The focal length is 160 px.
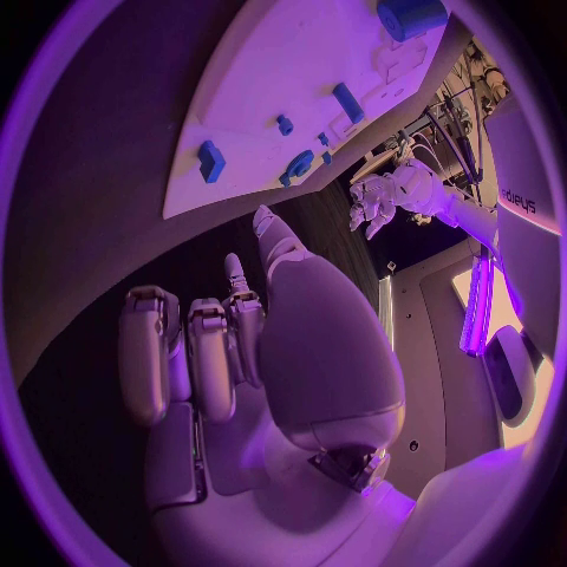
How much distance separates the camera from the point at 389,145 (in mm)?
1200

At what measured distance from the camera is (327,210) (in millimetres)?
1606

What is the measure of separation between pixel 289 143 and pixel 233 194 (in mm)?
107

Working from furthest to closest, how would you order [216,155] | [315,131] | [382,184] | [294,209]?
[294,209] → [382,184] → [315,131] → [216,155]

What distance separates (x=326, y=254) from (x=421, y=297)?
1.90 meters

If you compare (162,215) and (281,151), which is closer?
(162,215)

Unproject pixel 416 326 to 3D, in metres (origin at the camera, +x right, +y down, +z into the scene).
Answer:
(1.740, 0.439, 1.545)

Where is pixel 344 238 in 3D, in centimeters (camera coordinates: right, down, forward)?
(77.2, -43.3, 176.7)

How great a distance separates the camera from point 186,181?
0.13m

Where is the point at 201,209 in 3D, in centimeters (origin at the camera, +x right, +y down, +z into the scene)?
(-11.7, -8.9, 21.3)

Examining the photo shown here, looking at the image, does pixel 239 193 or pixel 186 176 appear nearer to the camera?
pixel 186 176

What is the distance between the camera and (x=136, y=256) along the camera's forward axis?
0.547ft

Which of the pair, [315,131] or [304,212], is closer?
[315,131]

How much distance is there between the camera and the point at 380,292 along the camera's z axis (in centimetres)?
252.1

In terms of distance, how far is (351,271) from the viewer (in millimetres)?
1602

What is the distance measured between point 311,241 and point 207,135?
1035 mm

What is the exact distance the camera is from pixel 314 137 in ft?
0.72

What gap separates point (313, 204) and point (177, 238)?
4.316 ft

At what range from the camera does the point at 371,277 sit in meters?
2.38

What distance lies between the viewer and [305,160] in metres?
0.26

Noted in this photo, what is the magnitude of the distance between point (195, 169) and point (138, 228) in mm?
86

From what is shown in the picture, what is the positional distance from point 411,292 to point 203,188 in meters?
2.91

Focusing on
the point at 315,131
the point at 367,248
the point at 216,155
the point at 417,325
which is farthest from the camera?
the point at 367,248
